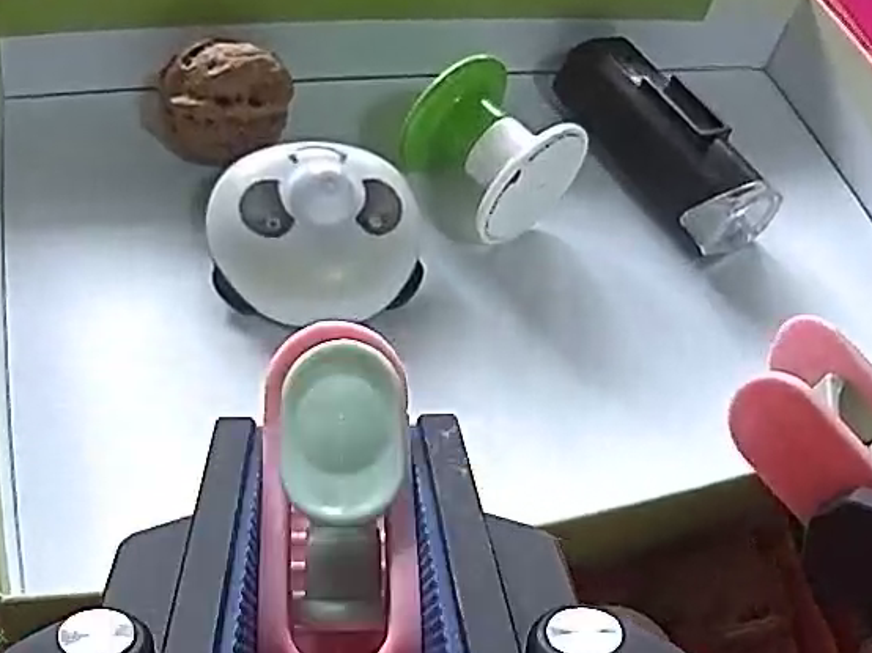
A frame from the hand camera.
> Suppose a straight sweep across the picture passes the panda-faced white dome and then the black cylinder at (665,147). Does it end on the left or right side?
right
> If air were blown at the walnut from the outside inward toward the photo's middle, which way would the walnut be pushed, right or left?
right
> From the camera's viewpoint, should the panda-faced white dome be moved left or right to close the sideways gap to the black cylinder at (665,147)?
right
